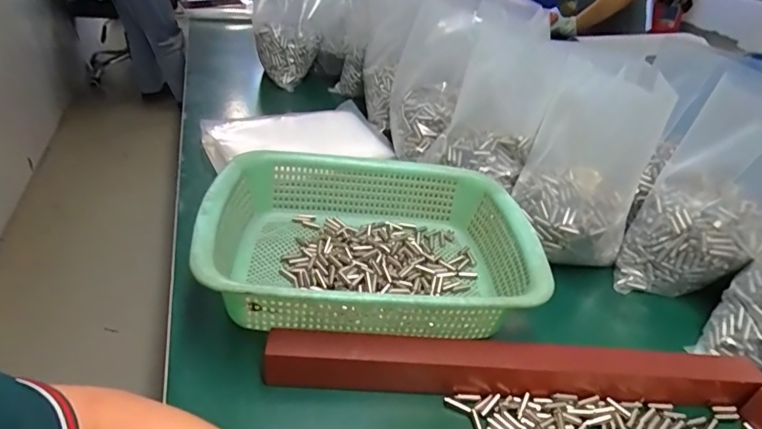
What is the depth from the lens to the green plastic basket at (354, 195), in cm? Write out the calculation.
Edges: (190, 244), (548, 260)
True size parallel to the image plane ~ 34.8 cm
Size in pixels = sqrt((548 - 190)**2 + (260 - 244)**2) = 358 px
Focal length ~ 450 px
Distance from the camera = focal length * true size / size in pixels = 450 * 34.8 / 358 = 43.7 cm
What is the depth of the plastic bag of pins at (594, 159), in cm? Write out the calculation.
Edges: (630, 58), (551, 261)
True size parallel to the image plane ~ 23.1 cm
Size in pixels = sqrt((630 - 551)**2 + (261 - 58)**2) = 218 px
Distance from the camera = focal length * true size / size in pixels = 450 * 23.1 / 218 = 47.7 cm
